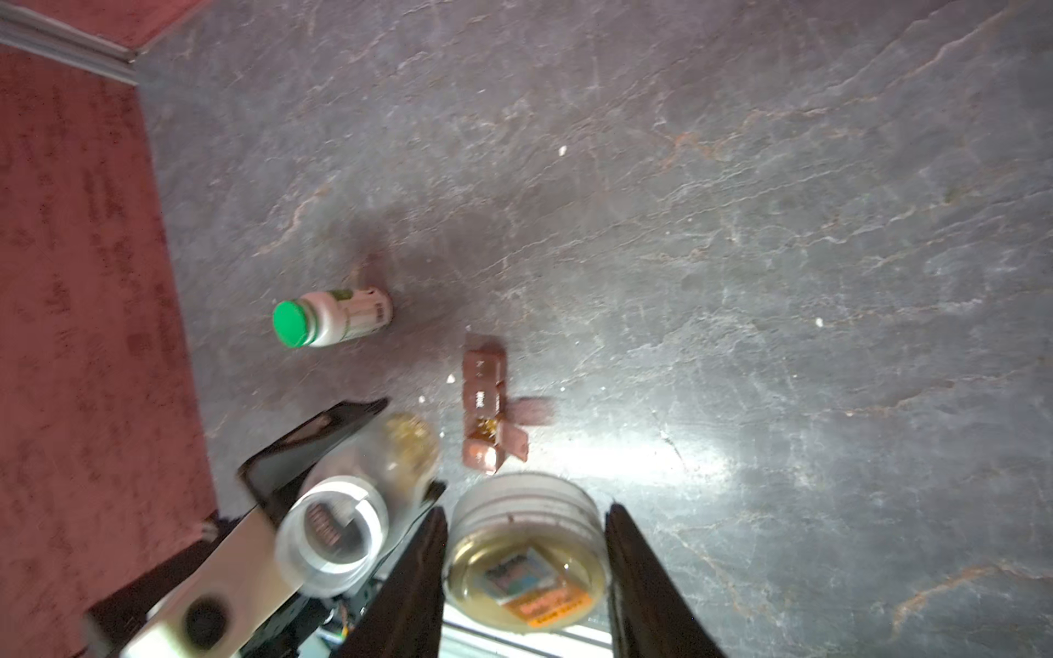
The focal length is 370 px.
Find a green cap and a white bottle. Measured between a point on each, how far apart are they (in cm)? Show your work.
Green cap: pixel (290, 313), depth ≈ 32.9 cm
White bottle: pixel (330, 316), depth ≈ 34.8 cm
Offset in the image plane ≈ 2.6 cm
Depth offset = 34.8 - 32.9 = 1.9 cm
Distance = √(offset in the image plane² + depth offset²) = √(2.6² + 1.9²) = 3.2 cm
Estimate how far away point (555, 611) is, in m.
0.087
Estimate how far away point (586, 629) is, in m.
0.375
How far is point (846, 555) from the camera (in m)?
0.277
